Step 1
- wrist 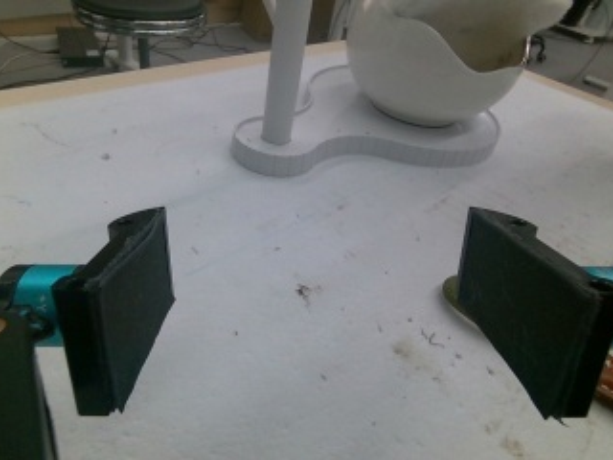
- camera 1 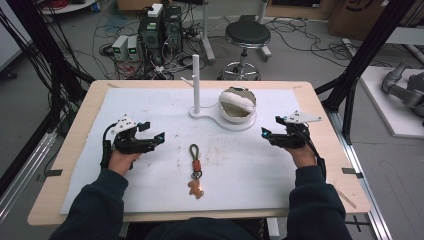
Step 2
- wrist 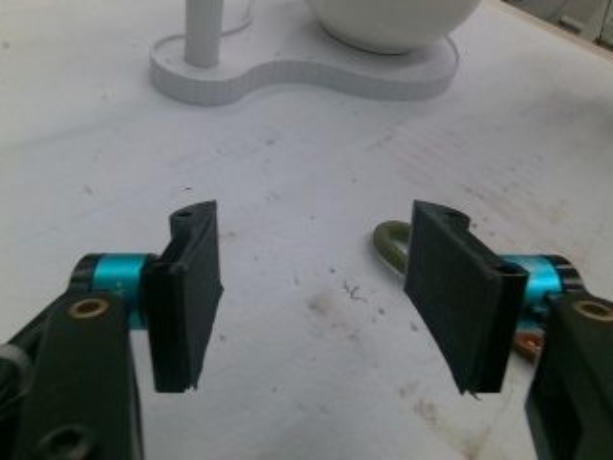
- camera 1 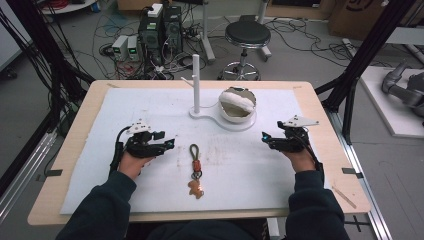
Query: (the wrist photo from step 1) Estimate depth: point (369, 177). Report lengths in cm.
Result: Roughly 28.9 cm from the viewpoint.
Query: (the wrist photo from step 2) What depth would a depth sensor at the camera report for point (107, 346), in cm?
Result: It's about 5.9 cm away.
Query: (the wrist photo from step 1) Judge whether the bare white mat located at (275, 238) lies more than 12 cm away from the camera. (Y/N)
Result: Y
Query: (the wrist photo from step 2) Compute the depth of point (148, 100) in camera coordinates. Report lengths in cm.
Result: Around 22.2 cm.
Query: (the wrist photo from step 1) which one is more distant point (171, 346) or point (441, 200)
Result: Point (441, 200) is further.
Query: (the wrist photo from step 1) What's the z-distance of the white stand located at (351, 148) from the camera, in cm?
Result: It's roughly 30.6 cm from the lens.
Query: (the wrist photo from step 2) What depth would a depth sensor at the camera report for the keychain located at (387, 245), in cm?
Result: I'd estimate 17.9 cm.
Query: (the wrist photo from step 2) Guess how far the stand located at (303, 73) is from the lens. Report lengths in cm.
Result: 26.8 cm from the camera.
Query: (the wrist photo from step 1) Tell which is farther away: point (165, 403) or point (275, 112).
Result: I'd go with point (275, 112).
